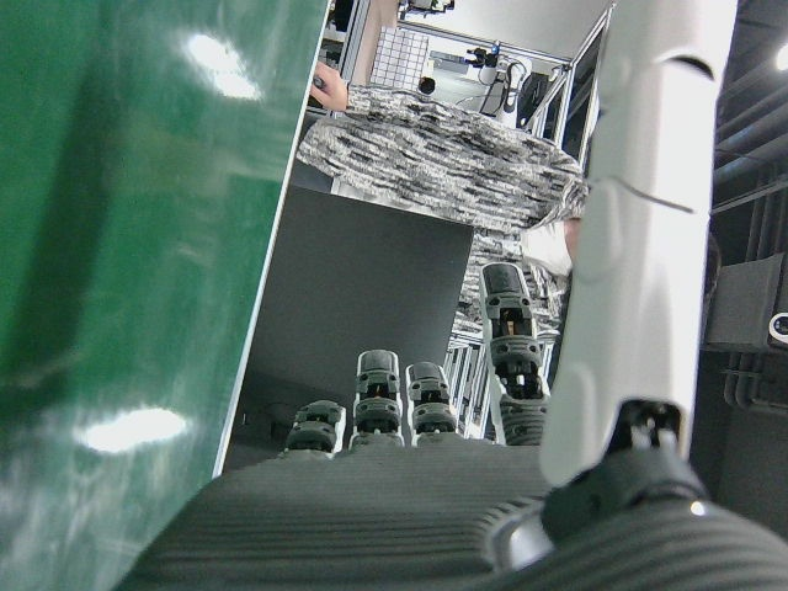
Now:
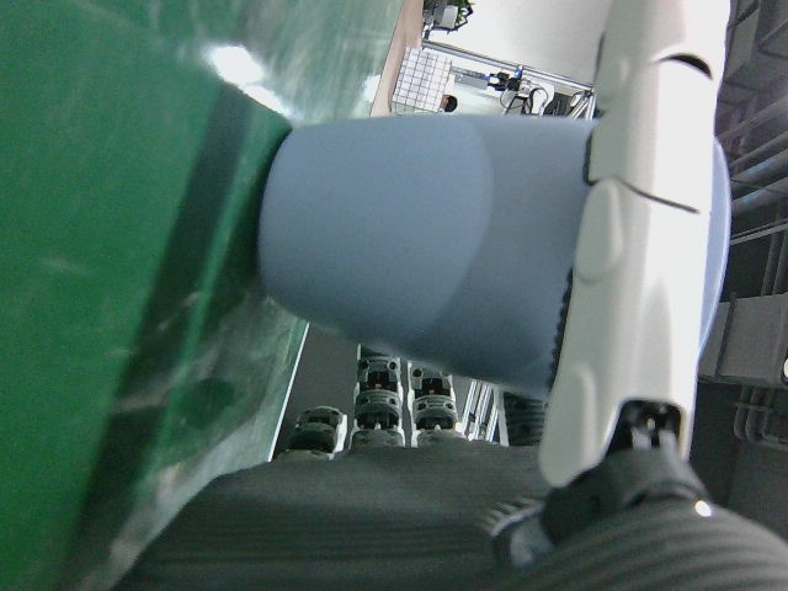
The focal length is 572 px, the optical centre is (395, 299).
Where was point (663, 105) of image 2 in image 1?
moved
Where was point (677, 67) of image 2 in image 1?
moved
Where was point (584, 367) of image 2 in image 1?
on the gripper
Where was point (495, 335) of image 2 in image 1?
moved
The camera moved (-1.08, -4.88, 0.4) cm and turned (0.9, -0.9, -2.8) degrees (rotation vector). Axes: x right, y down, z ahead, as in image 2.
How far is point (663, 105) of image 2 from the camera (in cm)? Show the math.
Same point in image 1: it moved, so can't triangulate
Depth ≈ 7.6 cm
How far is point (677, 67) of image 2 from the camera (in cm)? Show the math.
Same point in image 1: it moved, so can't triangulate
Depth ≈ 7.7 cm
